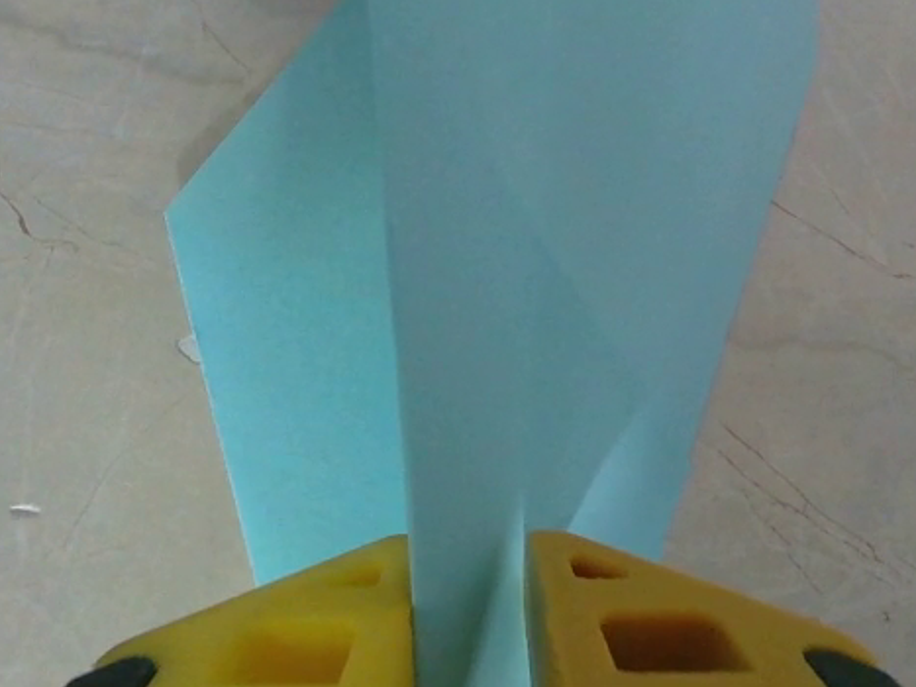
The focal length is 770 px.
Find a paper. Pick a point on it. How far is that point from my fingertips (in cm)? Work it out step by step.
Where the fingertips would meet: at (478, 576), depth ≈ 9.3 cm
Paper: at (573, 42), depth ≈ 10.7 cm
Forward = object depth − fingertip depth = 10.7 − 9.3 = 1.4 cm
Right of the fingertips ≈ 1.4 cm
Down from the fingertips ≈ -6.9 cm
Straight-line distance = √(forward² + right² + down²) = √(1.4² + 1.4² + (-6.9)²) = 7.2 cm
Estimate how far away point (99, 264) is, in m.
0.129
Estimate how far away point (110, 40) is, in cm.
15.0
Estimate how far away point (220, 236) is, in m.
0.134
